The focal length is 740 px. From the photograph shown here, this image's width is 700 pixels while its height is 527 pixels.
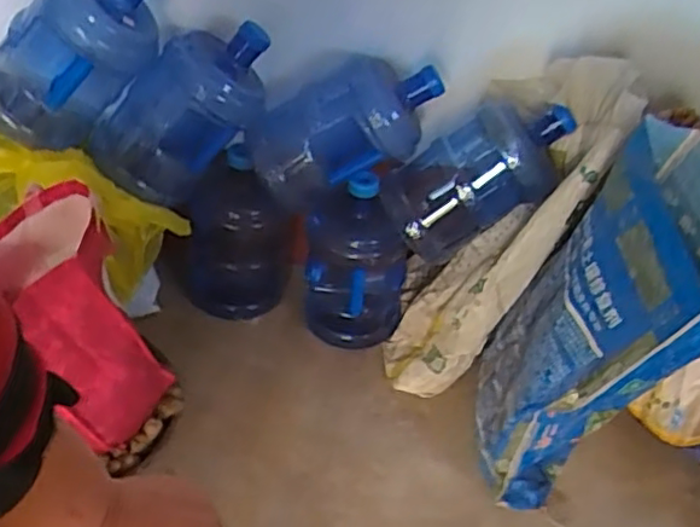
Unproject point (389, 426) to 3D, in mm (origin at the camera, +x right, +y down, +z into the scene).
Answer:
(71, 292, 1336)

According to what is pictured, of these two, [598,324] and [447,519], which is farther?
[447,519]

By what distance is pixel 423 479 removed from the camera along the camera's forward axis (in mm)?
1251

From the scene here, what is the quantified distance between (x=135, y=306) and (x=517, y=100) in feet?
2.716

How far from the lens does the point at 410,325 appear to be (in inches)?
55.22

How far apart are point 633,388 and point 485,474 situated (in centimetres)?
34.2

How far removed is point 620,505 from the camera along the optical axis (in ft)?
4.083

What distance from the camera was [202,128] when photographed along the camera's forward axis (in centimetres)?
118.3

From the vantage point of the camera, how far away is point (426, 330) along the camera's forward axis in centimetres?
137.2

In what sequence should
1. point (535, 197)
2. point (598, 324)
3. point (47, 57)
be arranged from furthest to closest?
point (535, 197)
point (47, 57)
point (598, 324)

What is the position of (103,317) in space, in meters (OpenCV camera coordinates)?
(-0.338, 0.073, 1.015)

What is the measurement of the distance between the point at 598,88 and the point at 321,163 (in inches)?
18.69

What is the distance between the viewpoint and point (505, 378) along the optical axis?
4.021 feet

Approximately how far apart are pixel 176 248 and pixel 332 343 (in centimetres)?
34.8

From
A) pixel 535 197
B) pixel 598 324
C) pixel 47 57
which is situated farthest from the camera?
pixel 535 197

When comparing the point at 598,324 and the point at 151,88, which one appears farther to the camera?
the point at 151,88

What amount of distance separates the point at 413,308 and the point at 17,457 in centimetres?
112.9

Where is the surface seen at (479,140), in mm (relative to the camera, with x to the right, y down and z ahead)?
(234, -221, 1335)

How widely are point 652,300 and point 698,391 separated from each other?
503mm

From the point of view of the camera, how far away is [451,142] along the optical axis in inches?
52.94

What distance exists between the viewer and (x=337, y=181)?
4.265ft

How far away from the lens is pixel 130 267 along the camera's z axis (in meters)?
1.271

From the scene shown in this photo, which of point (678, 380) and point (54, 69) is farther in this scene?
point (678, 380)
